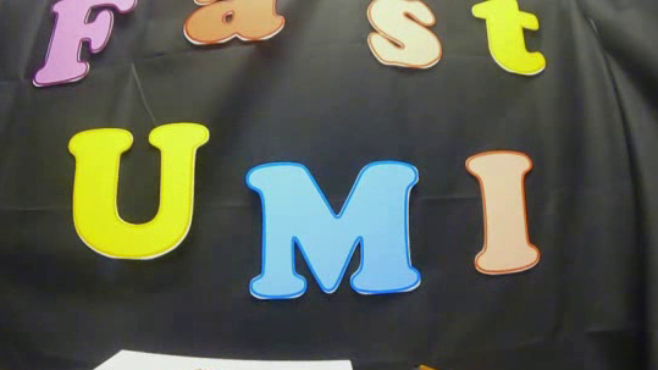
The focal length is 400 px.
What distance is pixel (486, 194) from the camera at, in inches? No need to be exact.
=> 31 inches
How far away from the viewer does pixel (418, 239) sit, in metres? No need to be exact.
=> 0.77 metres
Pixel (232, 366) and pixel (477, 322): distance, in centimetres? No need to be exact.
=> 52 centimetres
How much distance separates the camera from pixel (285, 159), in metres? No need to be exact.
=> 0.78 metres
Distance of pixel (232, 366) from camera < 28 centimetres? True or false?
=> False
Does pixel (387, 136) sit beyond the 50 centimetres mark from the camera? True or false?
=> True
